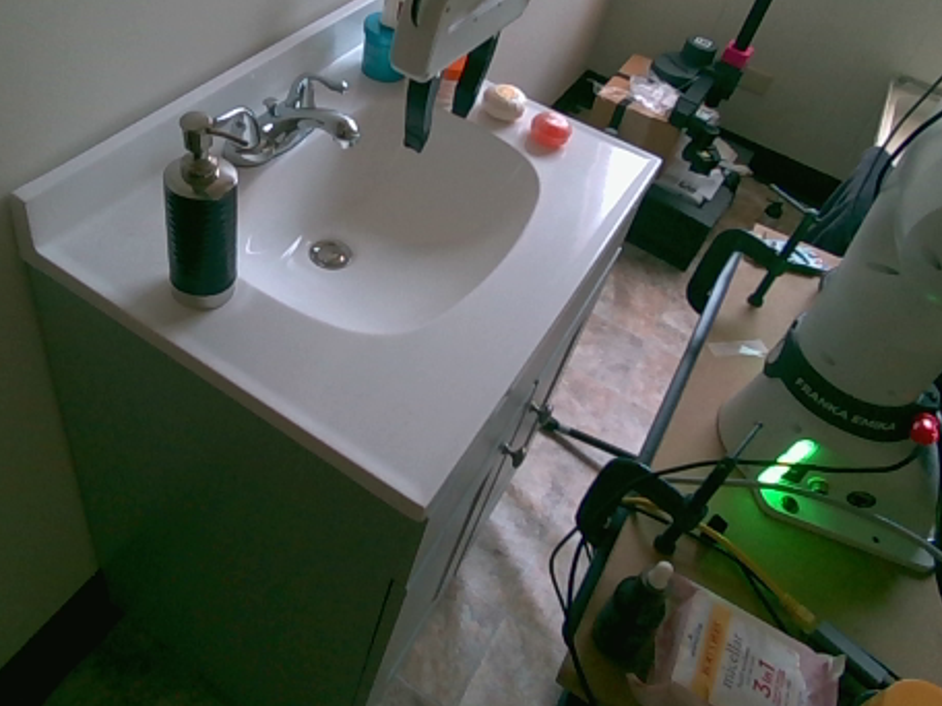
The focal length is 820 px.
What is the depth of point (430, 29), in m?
0.638
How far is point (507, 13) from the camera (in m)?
0.752
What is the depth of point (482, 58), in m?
0.782
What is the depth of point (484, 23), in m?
0.719
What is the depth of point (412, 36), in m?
0.647
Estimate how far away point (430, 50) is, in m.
0.652
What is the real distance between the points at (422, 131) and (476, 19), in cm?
11.1
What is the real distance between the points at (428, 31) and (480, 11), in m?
0.083
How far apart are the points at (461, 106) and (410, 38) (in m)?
0.185
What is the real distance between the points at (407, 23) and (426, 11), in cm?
1.9
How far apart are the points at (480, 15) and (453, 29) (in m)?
0.046
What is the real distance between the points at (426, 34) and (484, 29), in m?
0.105
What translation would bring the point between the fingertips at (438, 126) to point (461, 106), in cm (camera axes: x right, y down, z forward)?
2.4, -2.4, 2.2
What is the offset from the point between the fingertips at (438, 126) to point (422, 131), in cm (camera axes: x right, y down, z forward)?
-1.9, 1.1, -5.2
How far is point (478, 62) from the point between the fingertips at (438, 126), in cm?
7.2
